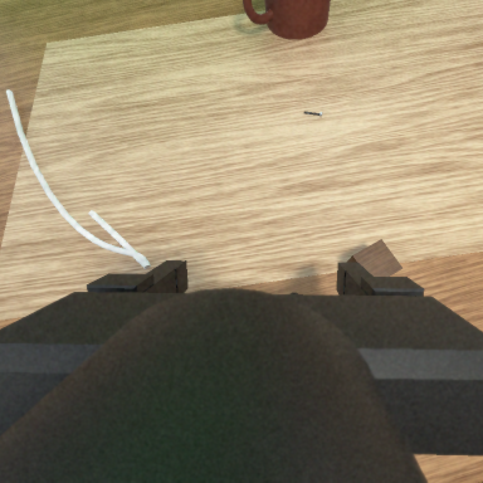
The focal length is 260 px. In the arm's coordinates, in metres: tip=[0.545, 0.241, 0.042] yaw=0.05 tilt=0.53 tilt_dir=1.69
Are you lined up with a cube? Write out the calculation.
Cube: pixel (377, 259)
Spot straight below the gripper: (268, 289)
Gap right in the image ≈ 0.088 m
Gap up in the image ≈ 0.020 m
Image right, in the arm's axes = (cos(yaw), sin(yaw)) = (cos(0.05), sin(0.05)) = (0.999, 0.050)
Image up, in the arm's axes = (-sin(yaw), cos(yaw)) = (-0.050, 0.999)
Move = gap right × image right + gap up × image up = 0.088 × (0.999, 0.050) + 0.020 × (-0.050, 0.999) = (0.087, 0.024) m
Goal = tip + move = (0.545, 0.241) + (0.087, 0.024) = (0.632, 0.265) m
Distance to move = √(0.087² + 0.024²) = 0.090 m
Lined up (within 0.02 m)? 0.090 ≥ 0.02, so no
